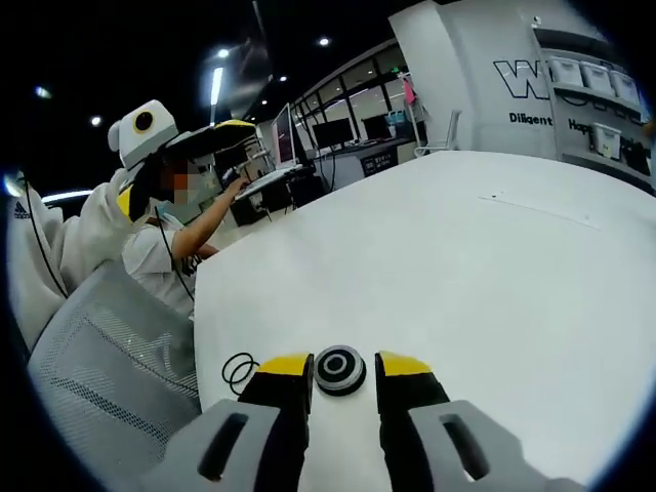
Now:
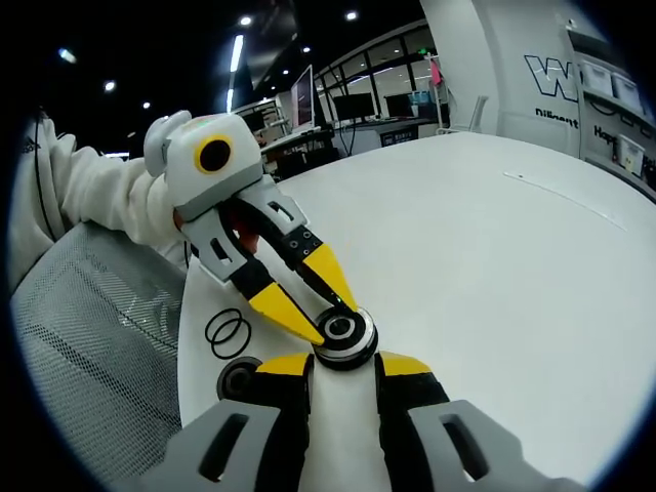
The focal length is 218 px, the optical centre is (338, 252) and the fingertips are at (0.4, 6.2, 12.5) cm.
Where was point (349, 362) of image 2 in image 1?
[344, 390]
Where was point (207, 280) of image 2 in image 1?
[215, 326]
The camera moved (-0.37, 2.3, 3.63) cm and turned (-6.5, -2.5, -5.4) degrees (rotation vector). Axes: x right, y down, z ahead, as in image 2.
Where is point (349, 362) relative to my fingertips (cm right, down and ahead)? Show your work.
Same point in image 1: (344, 390)
Lens distortion: too large to triangulate
Depth ~ 11.5 cm
Right of the camera ~ 0.7 cm
Down from the camera ~ 6.4 cm
From the fingertips = (right, down, depth) - fingertips = (0.7, 6.4, 11.5) - (0.4, 6.2, 12.5) = (0.3, 0.2, -1.0) cm
Between the fingers? yes
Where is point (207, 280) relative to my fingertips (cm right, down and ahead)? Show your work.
Same point in image 1: (215, 326)
Lens distortion: too large to triangulate
Depth ~ 24.5 cm
Right of the camera ~ -17.0 cm
Down from the camera ~ 3.7 cm
From the fingertips = (right, down, depth) - fingertips = (-17.0, 3.7, 24.5) - (0.4, 6.2, 12.5) = (-17.4, -2.5, 12.0) cm
Between the fingers? no
